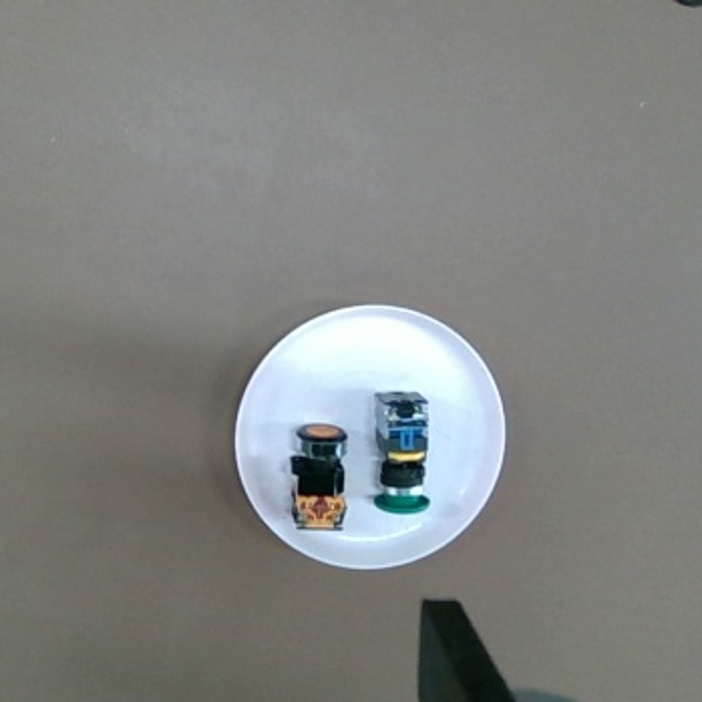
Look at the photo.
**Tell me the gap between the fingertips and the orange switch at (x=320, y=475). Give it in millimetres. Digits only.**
361

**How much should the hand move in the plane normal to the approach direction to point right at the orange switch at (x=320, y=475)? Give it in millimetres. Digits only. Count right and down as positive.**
[61, 74]

